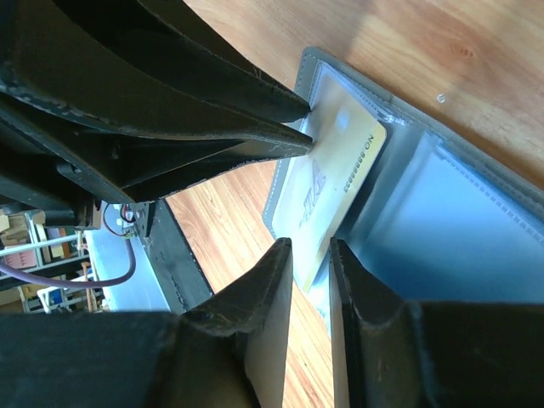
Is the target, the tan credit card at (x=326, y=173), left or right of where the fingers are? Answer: Right.
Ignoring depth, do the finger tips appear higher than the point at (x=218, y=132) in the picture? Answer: No.
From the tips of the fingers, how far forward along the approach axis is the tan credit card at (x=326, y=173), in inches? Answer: 1.1 in.
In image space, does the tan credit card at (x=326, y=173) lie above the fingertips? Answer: Yes.
